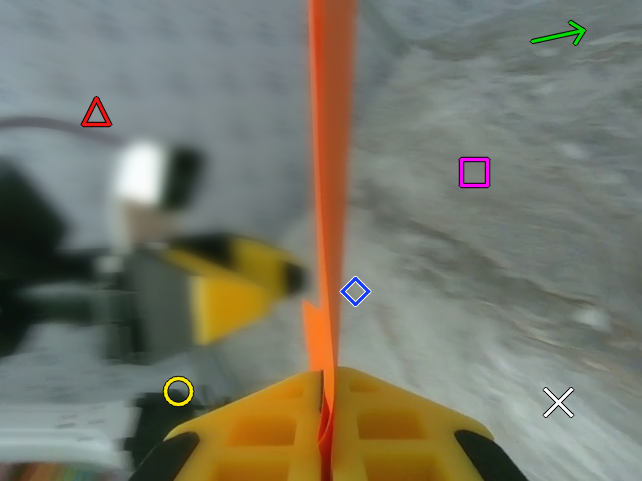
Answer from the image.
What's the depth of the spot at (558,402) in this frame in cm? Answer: 28.9 centimeters
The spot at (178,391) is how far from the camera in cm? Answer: 48.3 centimeters
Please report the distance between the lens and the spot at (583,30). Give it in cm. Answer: 46.2 centimeters
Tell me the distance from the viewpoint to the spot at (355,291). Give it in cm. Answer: 52.4 centimeters
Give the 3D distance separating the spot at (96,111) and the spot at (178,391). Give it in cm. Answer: 46.1 centimeters
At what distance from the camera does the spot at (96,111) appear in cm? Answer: 62.8 centimeters
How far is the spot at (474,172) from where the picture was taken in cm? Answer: 47.3 centimeters
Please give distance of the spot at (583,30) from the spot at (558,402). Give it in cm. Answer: 43.1 centimeters
